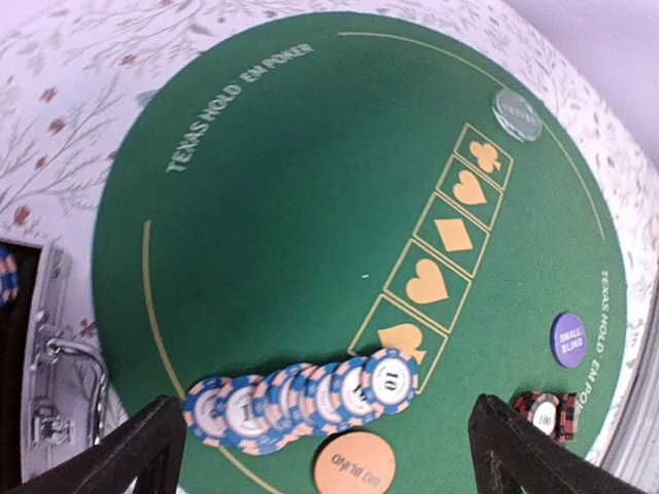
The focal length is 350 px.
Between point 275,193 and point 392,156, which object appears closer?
point 275,193

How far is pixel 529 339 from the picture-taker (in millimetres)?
232

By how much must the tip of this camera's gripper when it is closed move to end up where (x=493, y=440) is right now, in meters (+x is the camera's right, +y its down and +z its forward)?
(0.047, 0.004, -0.013)

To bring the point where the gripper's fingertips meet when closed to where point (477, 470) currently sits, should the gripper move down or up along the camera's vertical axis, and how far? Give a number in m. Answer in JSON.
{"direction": "down", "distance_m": 0.020}

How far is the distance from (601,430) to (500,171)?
264mm

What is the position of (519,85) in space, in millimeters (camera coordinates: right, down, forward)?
(222, -180, 336)

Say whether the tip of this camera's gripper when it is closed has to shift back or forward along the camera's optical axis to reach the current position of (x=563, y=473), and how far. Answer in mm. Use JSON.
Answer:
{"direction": "back", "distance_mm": 43}

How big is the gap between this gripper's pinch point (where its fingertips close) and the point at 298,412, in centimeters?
8.4

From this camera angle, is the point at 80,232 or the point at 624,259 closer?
the point at 80,232

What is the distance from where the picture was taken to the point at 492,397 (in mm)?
88

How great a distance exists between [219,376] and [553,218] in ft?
0.991

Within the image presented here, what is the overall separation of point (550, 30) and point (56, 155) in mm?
689

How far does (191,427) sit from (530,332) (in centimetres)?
24.3

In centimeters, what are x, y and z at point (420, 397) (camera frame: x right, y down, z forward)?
(5.9, 9.7, 20.0)

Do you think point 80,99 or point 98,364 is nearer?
point 98,364

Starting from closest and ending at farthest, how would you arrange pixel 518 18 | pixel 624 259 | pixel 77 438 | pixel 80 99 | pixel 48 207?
pixel 77 438 < pixel 48 207 < pixel 80 99 < pixel 624 259 < pixel 518 18

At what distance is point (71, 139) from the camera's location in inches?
7.94

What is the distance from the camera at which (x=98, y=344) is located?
0.552 ft

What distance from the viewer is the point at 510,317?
0.766 feet

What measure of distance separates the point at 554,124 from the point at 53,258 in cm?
47.3

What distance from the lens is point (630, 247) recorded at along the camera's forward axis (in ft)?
1.013

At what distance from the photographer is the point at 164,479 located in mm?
79

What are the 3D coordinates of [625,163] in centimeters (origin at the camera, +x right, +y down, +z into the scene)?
(42.5, -11.3, 36.6)

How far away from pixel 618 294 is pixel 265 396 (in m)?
0.353

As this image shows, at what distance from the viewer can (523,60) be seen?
36.7 cm

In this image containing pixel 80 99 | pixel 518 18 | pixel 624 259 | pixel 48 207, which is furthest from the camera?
pixel 518 18

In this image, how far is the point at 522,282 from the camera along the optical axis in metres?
0.246
